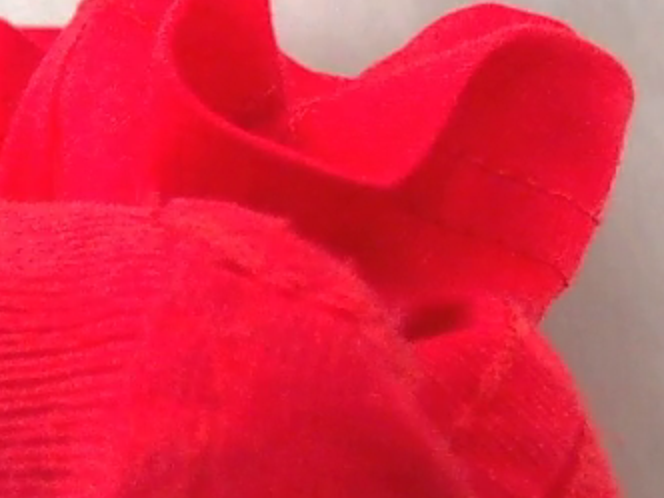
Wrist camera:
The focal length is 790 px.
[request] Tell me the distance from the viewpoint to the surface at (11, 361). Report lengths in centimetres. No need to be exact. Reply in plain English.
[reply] The surface at (11, 361) is at a depth of 6 cm.
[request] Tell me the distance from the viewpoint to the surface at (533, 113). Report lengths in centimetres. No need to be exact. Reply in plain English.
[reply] The surface at (533, 113) is at a depth of 10 cm.
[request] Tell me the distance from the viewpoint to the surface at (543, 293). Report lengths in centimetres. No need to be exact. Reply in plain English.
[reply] The surface at (543, 293) is at a depth of 11 cm.
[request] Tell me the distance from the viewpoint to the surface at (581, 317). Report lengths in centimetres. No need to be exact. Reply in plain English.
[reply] The surface at (581, 317) is at a depth of 16 cm.
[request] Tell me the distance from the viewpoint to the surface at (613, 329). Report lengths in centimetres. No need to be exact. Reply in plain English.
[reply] The surface at (613, 329) is at a depth of 16 cm.
